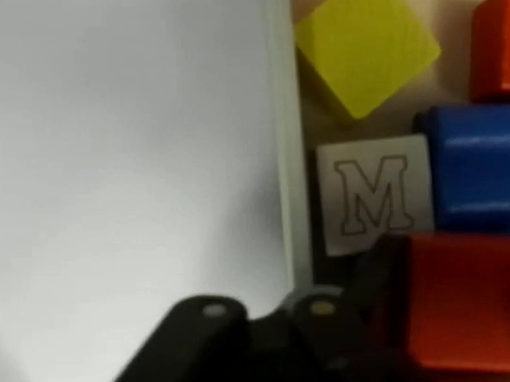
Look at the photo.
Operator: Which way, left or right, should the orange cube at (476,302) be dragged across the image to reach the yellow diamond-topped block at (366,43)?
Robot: left
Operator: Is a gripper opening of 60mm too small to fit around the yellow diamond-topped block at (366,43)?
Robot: nope
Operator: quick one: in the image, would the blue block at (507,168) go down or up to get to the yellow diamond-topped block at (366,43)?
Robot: up
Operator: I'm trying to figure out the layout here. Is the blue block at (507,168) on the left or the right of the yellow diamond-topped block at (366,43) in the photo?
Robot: right
